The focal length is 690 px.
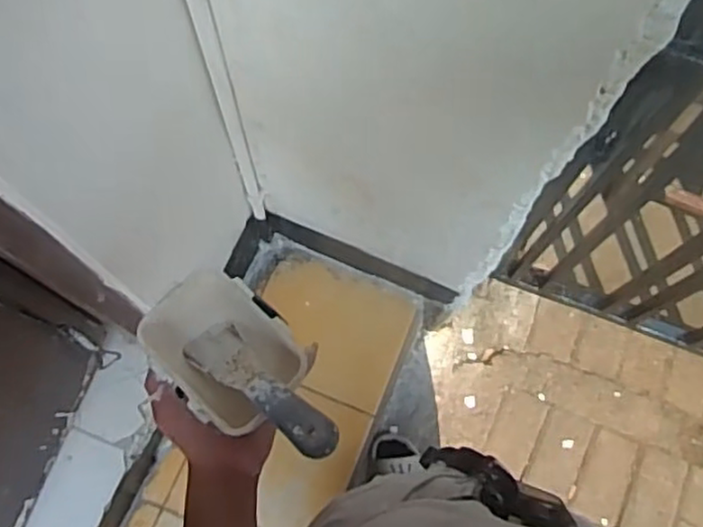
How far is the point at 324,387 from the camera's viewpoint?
4.192 ft

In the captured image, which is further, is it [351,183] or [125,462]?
[125,462]

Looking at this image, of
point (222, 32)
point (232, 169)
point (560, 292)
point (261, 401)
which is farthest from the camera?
point (560, 292)

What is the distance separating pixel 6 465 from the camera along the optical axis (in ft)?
3.082

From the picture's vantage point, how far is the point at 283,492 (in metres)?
1.186

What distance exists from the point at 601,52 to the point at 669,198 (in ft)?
3.833

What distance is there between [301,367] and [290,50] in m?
0.337

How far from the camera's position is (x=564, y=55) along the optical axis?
55.9cm

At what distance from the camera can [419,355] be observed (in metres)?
1.543

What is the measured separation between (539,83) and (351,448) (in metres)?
0.818

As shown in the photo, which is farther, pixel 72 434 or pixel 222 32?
pixel 72 434

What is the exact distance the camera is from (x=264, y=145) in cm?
100.3

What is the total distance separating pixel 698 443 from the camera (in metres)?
1.511

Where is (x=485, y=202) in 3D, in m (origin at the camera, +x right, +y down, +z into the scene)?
(0.163, -0.074, 0.847)

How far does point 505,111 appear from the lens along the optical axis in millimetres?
665

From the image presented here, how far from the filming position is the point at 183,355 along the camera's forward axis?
632 millimetres

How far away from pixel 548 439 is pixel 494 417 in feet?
0.408

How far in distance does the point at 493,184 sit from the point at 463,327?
79.8 cm

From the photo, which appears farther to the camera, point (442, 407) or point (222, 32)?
point (442, 407)

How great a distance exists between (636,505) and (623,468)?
76 mm

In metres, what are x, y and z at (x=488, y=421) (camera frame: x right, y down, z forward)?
(0.303, 0.351, 1.540)

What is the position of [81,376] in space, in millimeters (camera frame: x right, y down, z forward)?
(-420, 176, 1080)

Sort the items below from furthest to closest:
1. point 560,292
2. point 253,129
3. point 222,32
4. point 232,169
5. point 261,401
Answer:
1. point 560,292
2. point 232,169
3. point 253,129
4. point 222,32
5. point 261,401
